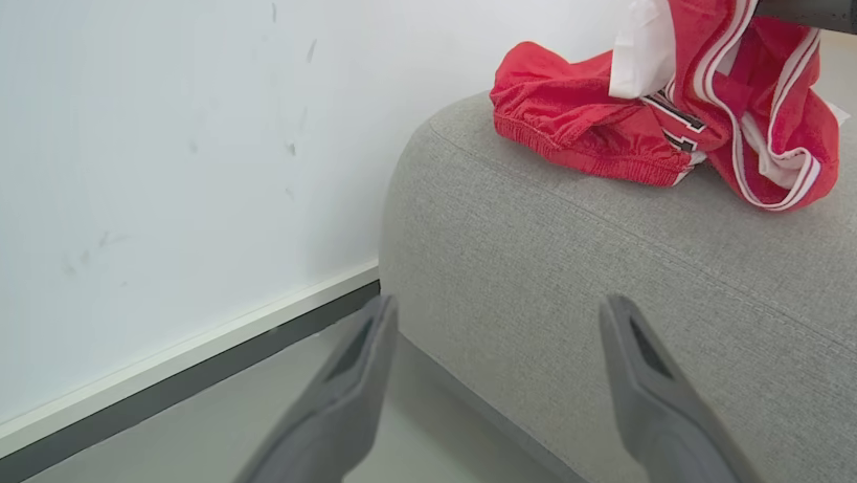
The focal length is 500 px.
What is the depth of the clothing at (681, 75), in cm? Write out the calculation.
Actual size ≈ 21.5 cm
Edge pixels: (497, 73), (816, 78)
Apparent size = √((816 - 497)² + (78 - 73)²) = 319 px
Distance from the camera = focal length · actual size / apparent size = 500 · 21.5 / 319 = 33.7 cm
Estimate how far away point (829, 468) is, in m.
0.294
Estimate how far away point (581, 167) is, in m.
0.369
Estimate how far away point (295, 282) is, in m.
0.582
